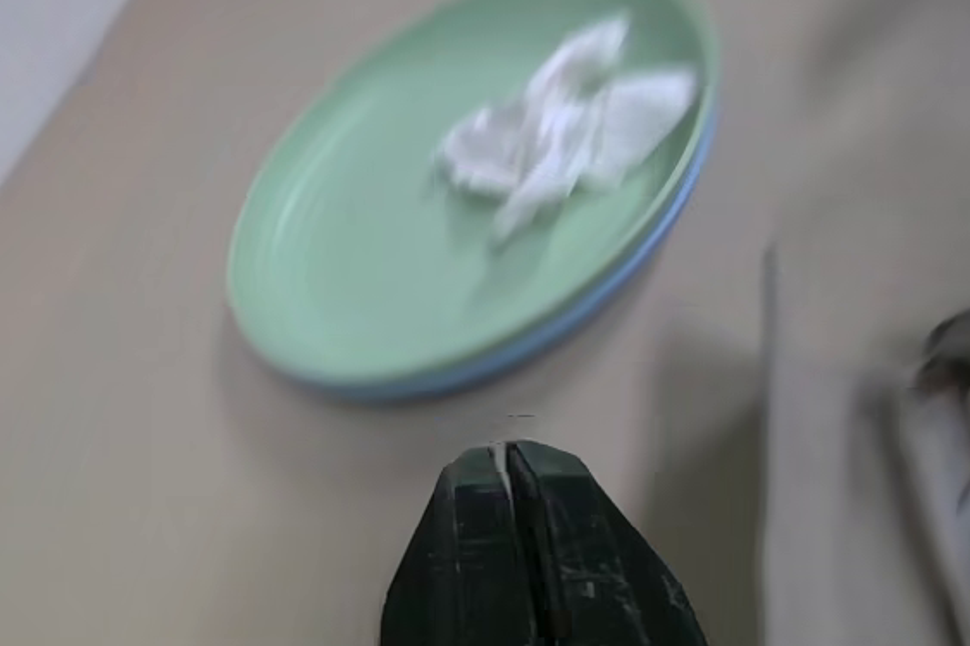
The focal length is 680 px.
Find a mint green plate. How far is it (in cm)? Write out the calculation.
Position in the image: (367, 276)
Edge pixels: (253, 346), (689, 7)
Span in the image = sqrt((689 - 253)**2 + (346 - 7)**2) = 552 px
Real span ~ 19.0 cm
Distance = focal length * real span / span in the image = 680 * 19.0 / 552 = 23.4 cm
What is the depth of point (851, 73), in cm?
21.5
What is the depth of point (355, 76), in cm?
32.4
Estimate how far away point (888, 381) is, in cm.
16.0
